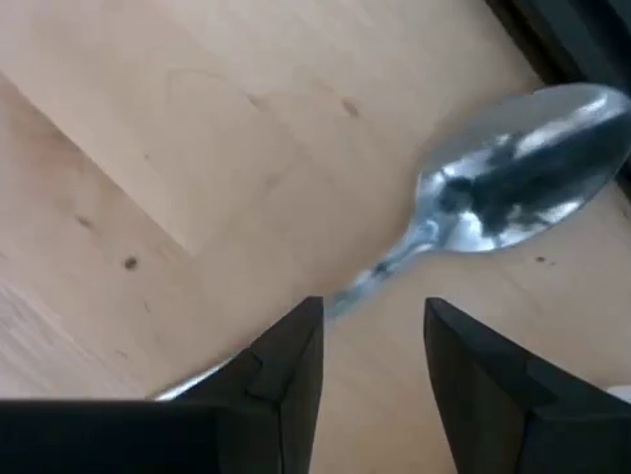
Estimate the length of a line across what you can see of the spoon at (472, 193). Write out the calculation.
Actual span ≈ 3.2 cm
Edge pixels: (445, 139), (499, 248)
Span in pixels = √((499 − 445)² + (248 − 139)²) = 122 px
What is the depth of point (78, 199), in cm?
12.1
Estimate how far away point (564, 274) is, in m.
0.124
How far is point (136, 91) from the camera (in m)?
0.113
